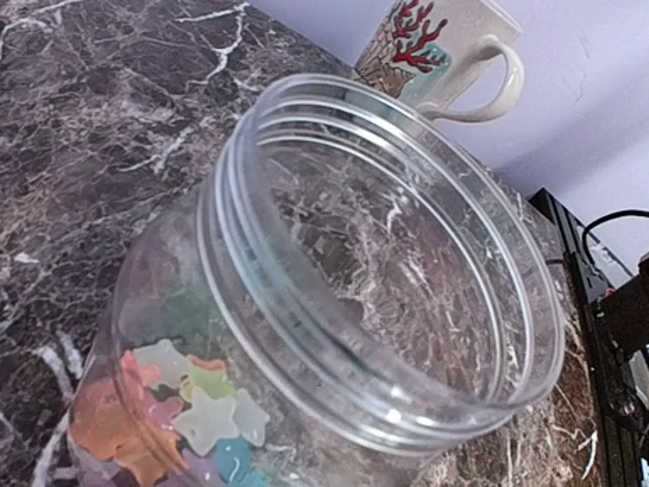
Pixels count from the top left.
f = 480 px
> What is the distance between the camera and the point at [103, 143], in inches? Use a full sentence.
The point at [103, 143] sits 8.5 in from the camera.
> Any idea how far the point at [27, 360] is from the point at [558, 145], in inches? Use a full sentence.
Taking depth into account, the point at [27, 360] and the point at [558, 145] are 22.9 in apart.
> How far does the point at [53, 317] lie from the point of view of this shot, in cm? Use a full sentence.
The camera sees the point at [53, 317] at a depth of 15.2 cm.
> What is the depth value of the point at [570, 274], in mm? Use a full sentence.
From where the picture was taken, the point at [570, 274] is about 458 mm away.
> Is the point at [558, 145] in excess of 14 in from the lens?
yes
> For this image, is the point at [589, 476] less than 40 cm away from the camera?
yes
